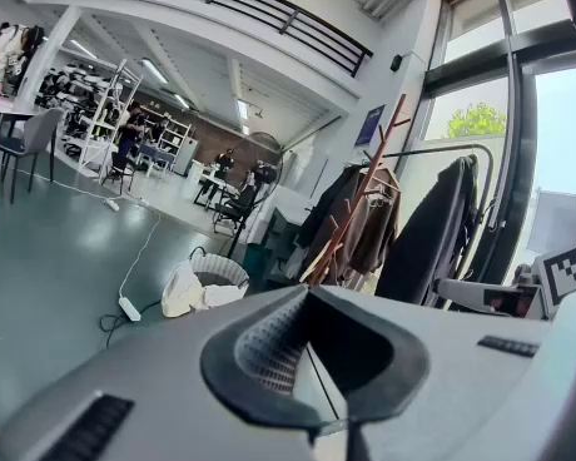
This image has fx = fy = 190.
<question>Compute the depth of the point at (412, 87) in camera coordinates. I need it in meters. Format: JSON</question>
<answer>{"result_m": 1.180}</answer>
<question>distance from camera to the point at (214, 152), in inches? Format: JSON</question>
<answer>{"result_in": 223.6}</answer>
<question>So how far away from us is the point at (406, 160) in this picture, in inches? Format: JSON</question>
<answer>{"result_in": 52.3}</answer>
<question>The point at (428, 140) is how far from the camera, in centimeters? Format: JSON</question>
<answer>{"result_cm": 120.3}</answer>
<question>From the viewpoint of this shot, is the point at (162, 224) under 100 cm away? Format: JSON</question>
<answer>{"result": false}</answer>
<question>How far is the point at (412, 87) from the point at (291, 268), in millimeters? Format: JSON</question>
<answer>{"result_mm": 1954}</answer>
